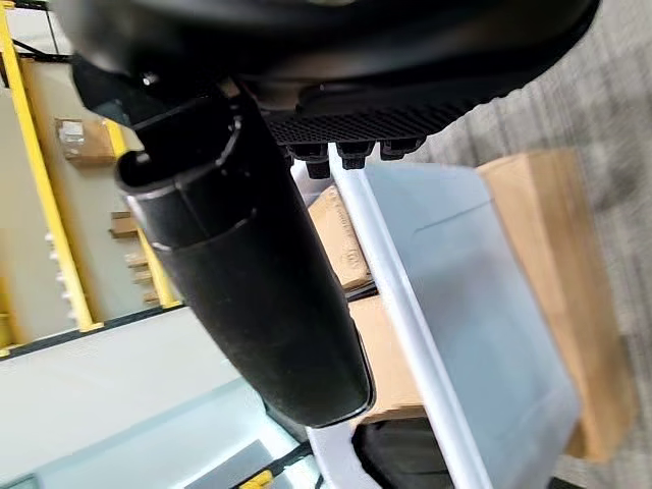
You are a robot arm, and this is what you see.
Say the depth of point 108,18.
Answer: about 4.4 centimeters
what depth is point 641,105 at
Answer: about 48.3 centimeters
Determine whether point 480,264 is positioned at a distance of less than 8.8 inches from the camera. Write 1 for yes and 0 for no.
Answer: 0
